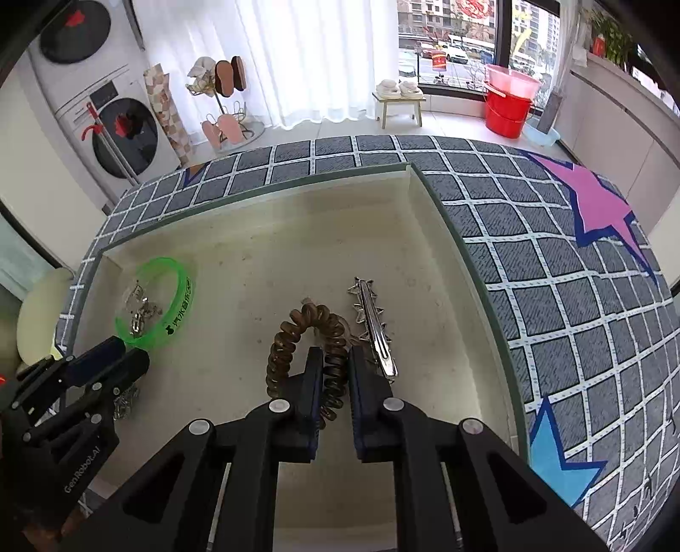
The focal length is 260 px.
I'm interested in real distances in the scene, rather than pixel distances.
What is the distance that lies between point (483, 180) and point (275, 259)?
19.5 centimetres

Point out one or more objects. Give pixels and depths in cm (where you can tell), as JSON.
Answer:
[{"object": "tray", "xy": [456, 255], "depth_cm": 12.7}, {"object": "silver hair clip", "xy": [374, 331], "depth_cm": 13.2}, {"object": "brown spiral hair tie", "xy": [298, 331]}, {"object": "grey grid-pattern cloth", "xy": [553, 276], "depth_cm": 13.9}]

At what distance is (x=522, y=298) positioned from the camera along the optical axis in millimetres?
137

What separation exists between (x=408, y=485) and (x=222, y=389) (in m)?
0.119

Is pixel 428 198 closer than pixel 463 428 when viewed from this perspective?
No

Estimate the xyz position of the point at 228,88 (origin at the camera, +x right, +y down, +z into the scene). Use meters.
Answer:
(-0.594, -1.139, 1.061)

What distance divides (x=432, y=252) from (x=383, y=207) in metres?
0.049

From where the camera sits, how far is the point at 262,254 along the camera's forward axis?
17.6 centimetres

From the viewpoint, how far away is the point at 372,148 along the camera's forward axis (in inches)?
9.09

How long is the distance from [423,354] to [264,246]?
0.415ft

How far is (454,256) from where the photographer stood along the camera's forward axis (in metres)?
0.128

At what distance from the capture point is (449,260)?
0.136 m

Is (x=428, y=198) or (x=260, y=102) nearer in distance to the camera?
(x=428, y=198)

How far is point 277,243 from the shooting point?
0.587ft

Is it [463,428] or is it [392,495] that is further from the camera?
[392,495]

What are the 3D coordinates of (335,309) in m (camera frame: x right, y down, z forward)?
(0.002, 0.011, 0.148)

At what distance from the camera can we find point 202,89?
3.544 ft

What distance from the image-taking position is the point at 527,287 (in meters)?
0.140
